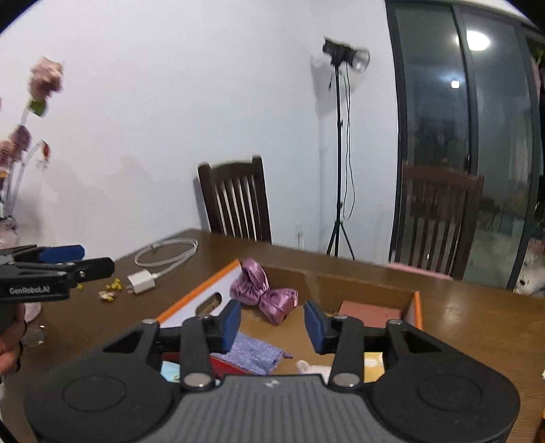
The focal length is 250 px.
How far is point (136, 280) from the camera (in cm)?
50.2
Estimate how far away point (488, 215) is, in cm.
145.5
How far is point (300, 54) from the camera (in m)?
1.378
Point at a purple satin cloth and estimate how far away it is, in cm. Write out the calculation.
Position in the image: (250, 288)
Edge pixels: (240, 276), (289, 312)
Span in the image = √((289 − 240)² + (312 − 276)²) = 61 px
Actual span ≈ 10.7 cm
Depth = focal length × actual span ÷ span in the image = 250 × 10.7 ÷ 61 = 43.9 cm
